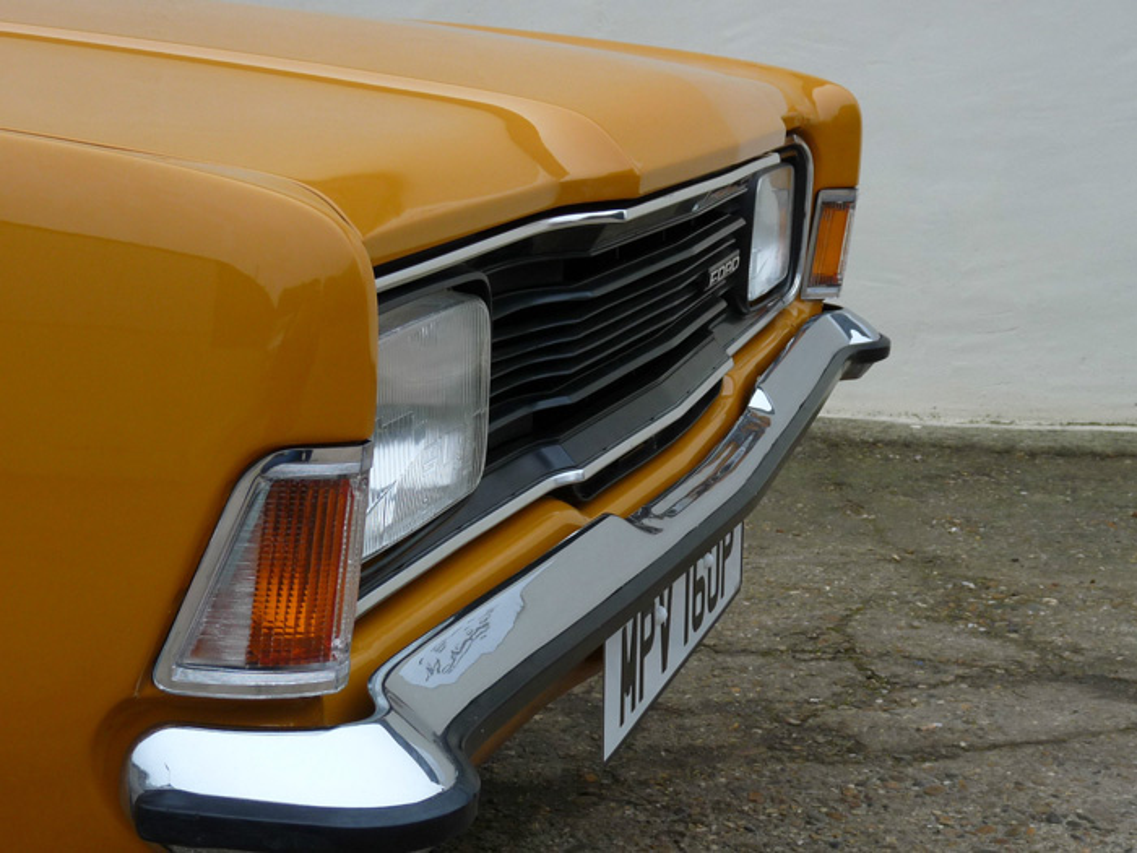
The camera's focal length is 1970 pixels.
greater longest dimension the amber indicator lamp seen at 830,242 vs the side marker lamp seen at 275,582 - The side marker lamp.
object width the side marker lamp seen at 275,582 - 0.12 meters.
farther one between the chrome grille surround and the side marker lamp seen at 275,582 - The chrome grille surround.
proximity winner the amber indicator lamp seen at 830,242 vs the chrome horizontal trim strip seen at 570,223 - The chrome horizontal trim strip.
